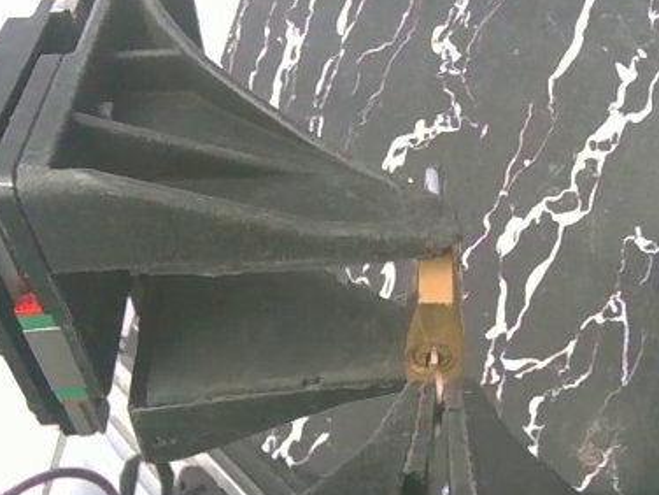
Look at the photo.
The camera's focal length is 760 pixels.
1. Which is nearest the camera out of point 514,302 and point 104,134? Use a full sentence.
Between point 514,302 and point 104,134, the one closer to the camera is point 104,134.
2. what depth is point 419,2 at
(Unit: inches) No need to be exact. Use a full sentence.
The distance from the camera to point 419,2 comes out to 18 inches.
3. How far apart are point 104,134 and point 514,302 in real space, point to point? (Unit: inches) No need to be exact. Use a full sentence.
Point 104,134 and point 514,302 sit about 10 inches from each other.
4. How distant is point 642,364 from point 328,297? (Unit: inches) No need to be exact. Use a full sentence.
Point 328,297 and point 642,364 sit about 7 inches from each other.
